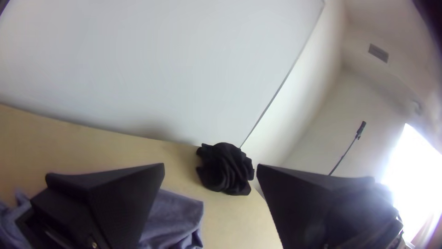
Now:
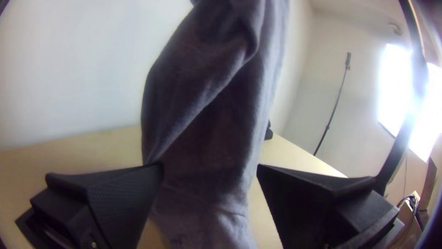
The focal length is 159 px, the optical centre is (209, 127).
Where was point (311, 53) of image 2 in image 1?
[326, 109]
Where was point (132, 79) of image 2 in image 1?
[124, 78]
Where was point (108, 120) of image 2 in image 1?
[89, 111]
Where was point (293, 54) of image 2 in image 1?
[308, 105]
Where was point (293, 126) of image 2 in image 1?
hidden
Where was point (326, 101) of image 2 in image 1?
[324, 162]
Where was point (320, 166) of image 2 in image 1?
hidden
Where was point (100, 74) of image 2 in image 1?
[93, 61]
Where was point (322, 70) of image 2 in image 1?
[332, 131]
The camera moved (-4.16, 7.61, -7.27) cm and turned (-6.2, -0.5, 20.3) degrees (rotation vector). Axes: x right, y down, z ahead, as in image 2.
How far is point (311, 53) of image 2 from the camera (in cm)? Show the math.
In image 1: (326, 109)
Lens distortion: too large to triangulate
Depth by eye ~ 137.6 cm
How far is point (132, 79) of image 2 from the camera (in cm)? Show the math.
In image 1: (124, 78)
Lens distortion: too large to triangulate
Depth by eye ~ 52.5 cm
